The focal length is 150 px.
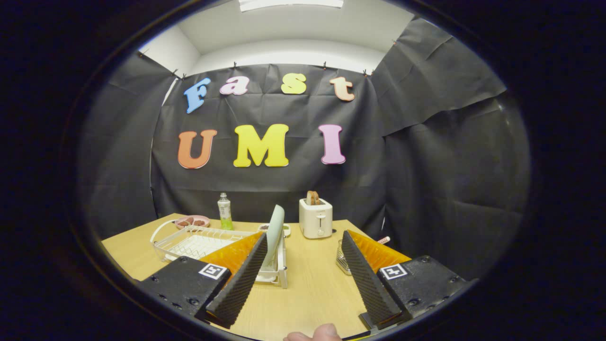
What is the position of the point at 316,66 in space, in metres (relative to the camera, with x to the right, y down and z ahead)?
(0.084, -1.090, 1.002)

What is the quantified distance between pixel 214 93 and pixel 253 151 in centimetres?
68.3

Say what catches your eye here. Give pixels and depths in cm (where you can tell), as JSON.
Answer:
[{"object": "white toaster", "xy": [315, 218], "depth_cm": 60.1}, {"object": "wooden table", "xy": [312, 288]}, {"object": "pale green plate", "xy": [274, 234]}, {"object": "pink bowl", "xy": [193, 220], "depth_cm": 63.5}, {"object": "white wire dish rack", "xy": [198, 242]}, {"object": "small wire basket", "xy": [342, 260]}]

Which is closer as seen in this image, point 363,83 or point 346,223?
point 346,223

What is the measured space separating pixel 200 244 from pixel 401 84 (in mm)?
1441

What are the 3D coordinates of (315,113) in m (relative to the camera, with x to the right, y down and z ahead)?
(0.057, -0.488, 0.990)

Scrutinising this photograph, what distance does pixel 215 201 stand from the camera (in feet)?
2.77

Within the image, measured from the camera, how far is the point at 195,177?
0.82 metres

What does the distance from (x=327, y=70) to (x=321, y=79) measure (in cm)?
16.9

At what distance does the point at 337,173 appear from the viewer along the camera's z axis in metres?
0.99

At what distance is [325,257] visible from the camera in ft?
1.42

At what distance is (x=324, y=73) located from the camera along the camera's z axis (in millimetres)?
1020

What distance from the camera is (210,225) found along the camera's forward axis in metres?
0.66

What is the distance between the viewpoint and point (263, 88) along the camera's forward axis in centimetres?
92.4

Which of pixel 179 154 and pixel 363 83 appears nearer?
pixel 179 154

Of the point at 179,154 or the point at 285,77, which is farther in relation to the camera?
the point at 285,77

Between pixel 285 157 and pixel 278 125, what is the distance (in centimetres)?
25.0

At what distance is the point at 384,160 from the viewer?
102.2 centimetres
